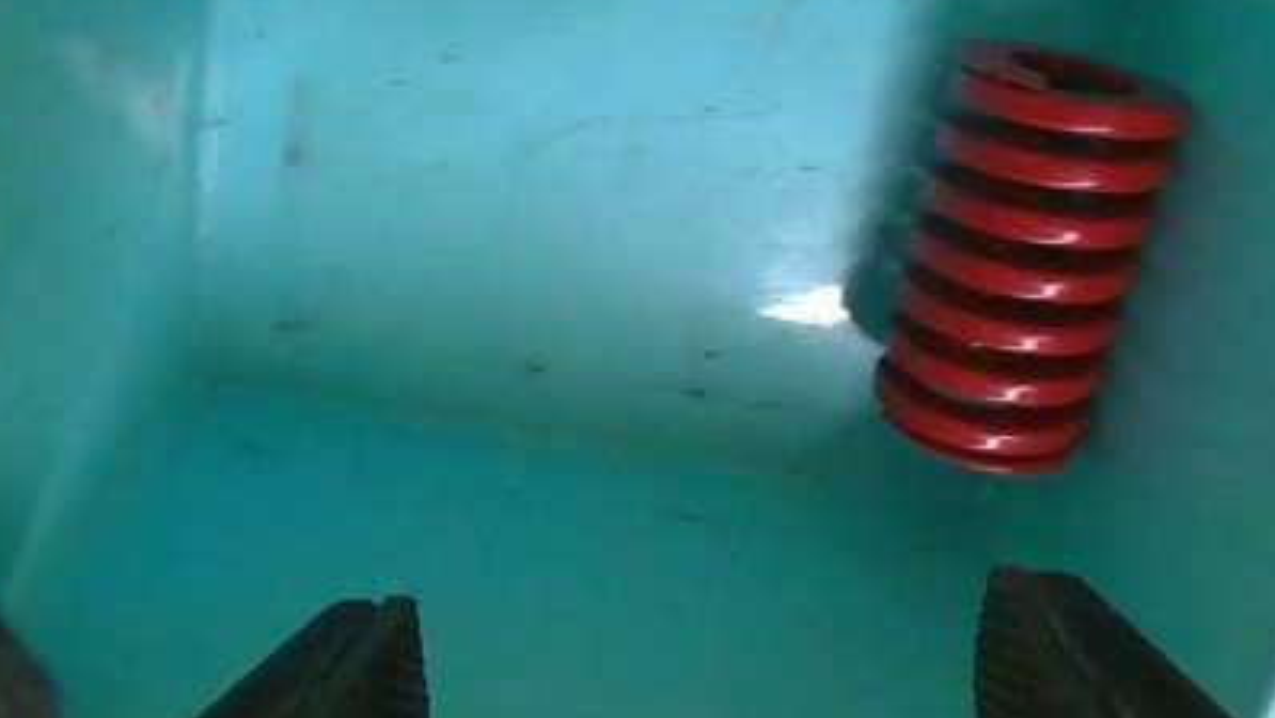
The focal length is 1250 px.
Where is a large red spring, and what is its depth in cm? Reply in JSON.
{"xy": [1052, 168], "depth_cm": 14.9}
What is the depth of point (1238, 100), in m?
0.146
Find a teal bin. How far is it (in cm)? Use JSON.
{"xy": [392, 152], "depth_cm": 17.8}
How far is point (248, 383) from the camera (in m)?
0.189
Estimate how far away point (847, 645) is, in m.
0.169
